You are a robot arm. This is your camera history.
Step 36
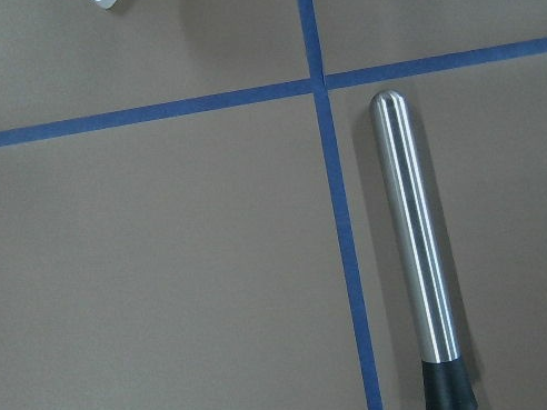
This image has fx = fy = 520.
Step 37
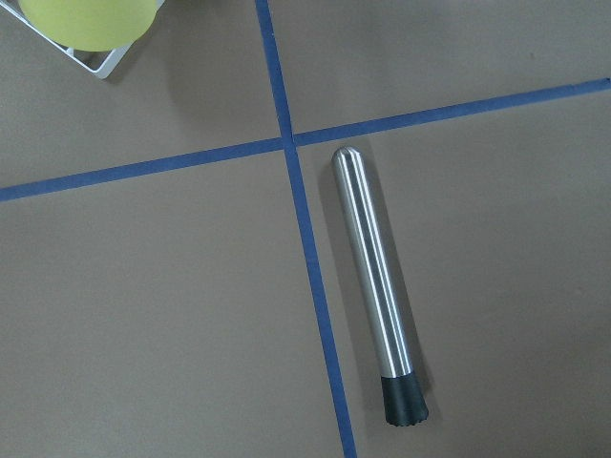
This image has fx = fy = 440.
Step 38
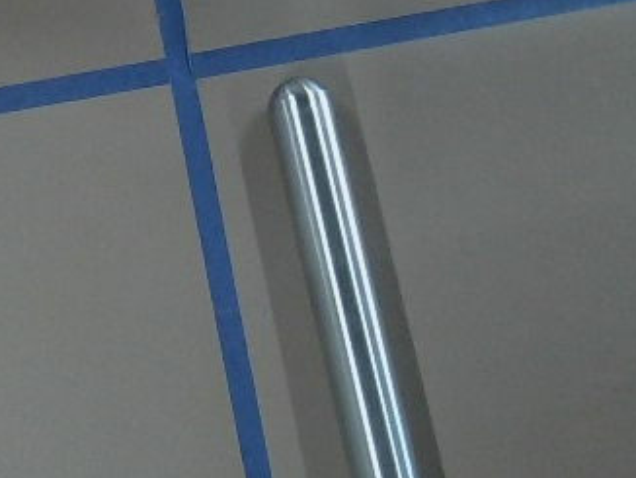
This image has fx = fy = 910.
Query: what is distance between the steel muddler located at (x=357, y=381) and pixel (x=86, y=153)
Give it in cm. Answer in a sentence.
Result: The estimated distance from pixel (x=86, y=153) to the steel muddler located at (x=357, y=381) is 13.1 centimeters.
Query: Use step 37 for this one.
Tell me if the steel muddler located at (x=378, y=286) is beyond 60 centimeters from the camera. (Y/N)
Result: N.
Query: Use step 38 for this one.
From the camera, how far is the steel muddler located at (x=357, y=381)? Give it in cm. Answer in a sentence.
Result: The distance between the lens and the steel muddler located at (x=357, y=381) is 33.2 centimeters.
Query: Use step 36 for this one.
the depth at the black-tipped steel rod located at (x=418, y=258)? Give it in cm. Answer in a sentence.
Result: The black-tipped steel rod located at (x=418, y=258) is at a depth of 32.3 centimeters.
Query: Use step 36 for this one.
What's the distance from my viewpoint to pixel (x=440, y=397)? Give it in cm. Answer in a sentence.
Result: Looking through the camera, pixel (x=440, y=397) is about 32.2 centimeters away.
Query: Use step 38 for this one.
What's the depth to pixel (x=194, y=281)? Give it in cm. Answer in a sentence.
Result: From where the picture was taken, pixel (x=194, y=281) is about 33.9 centimeters away.
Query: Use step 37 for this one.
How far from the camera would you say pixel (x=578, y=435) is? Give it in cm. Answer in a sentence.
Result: The estimated depth of pixel (x=578, y=435) from the camera is 35.5 centimeters.
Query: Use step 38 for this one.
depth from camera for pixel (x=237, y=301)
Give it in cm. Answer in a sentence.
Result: The picture puts pixel (x=237, y=301) at a depth of 34.2 centimeters.
